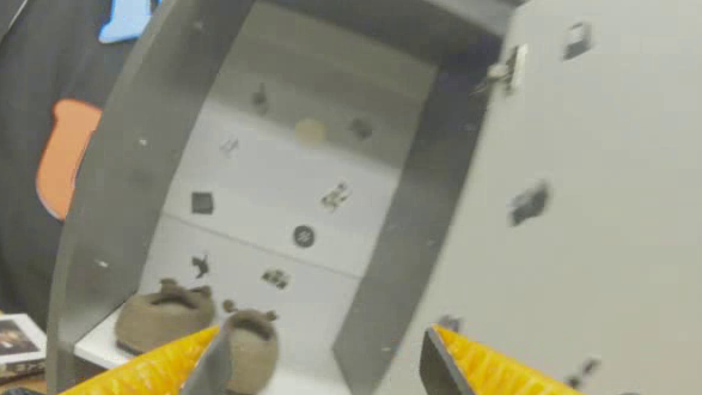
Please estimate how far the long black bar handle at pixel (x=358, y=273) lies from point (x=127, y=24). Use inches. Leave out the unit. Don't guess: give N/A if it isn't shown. N/A
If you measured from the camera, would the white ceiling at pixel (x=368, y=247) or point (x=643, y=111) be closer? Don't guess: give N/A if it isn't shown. N/A
